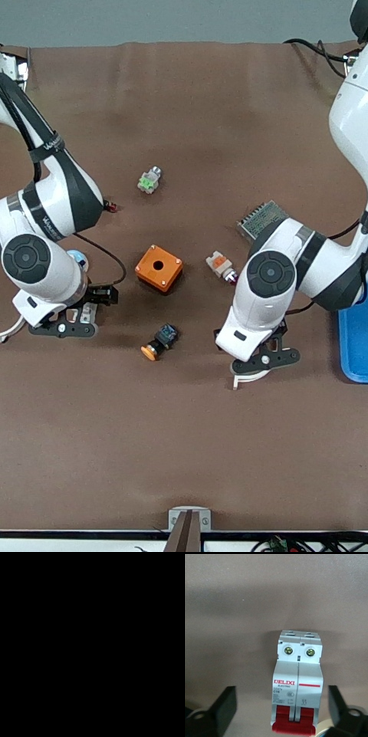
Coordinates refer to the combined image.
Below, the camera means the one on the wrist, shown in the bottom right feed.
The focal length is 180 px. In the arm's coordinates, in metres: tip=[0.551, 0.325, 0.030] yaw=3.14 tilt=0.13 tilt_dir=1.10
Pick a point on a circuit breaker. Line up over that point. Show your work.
Circuit breaker: pixel (297, 685)
Going straight down, the gripper lands at: (282, 691)
Gap right in the picture ~ 0.015 m
Gap up in the picture ~ 0.024 m
Picture right, in the arm's axes = (cos(yaw), sin(yaw)) = (cos(3.14), sin(3.14)) = (-1.000, 0.002)
Picture up, in the arm's axes = (-sin(yaw), cos(yaw)) = (-0.002, -1.000)
Move = gap right * picture right + gap up * picture up = 0.015 * (-1.000, 0.002) + 0.024 * (-0.002, -1.000) = (-0.015, -0.024) m
Target = tip + move = (0.551, 0.325) + (-0.015, -0.024) = (0.536, 0.301) m
Length of the move = sqrt((-0.015)**2 + (-0.024)**2) = 0.028 m
Already lined up (within 0.02 m)? 0.028 >= 0.02, so no
